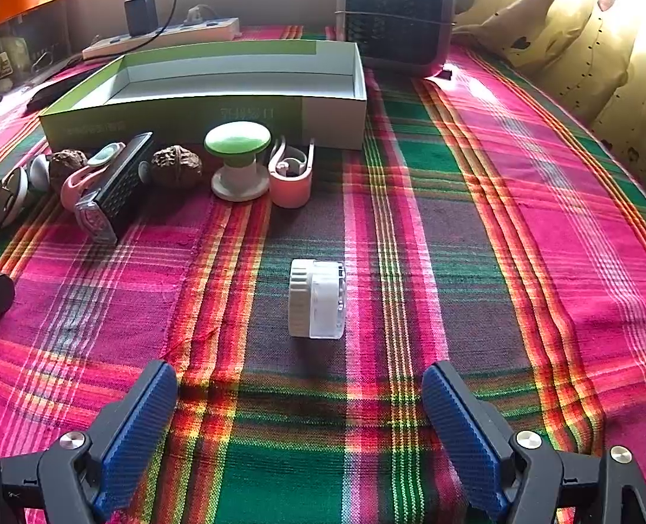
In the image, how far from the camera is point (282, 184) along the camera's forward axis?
0.169 meters

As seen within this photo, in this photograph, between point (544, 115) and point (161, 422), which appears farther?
point (544, 115)

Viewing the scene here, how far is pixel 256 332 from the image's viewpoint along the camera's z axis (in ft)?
0.430

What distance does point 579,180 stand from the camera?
227 mm

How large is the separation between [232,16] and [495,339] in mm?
675

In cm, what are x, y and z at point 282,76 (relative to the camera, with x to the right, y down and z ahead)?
(-3.5, -17.3, 30.6)

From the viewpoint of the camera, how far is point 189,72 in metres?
0.309

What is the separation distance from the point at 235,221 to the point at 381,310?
82mm

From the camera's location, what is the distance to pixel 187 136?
0.214m

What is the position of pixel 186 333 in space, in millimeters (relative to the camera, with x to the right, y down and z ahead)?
(-51, 27, 128)

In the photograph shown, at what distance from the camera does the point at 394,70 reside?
330mm

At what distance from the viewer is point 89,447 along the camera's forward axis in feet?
0.199

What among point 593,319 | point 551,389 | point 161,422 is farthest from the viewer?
point 593,319

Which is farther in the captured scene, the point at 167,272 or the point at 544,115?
the point at 544,115

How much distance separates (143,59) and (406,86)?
266mm

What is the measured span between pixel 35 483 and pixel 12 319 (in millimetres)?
115

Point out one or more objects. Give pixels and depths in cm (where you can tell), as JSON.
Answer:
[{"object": "white round cap", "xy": [317, 297], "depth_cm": 11.4}, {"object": "grey heater", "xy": [397, 10], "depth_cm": 28.4}, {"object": "yellow curtain", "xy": [612, 22]}, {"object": "green-topped knob", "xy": [239, 161], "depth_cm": 16.7}, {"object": "open green box", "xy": [205, 114], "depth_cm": 20.1}, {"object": "black bike light", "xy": [117, 190], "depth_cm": 15.3}]

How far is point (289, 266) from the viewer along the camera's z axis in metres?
0.154
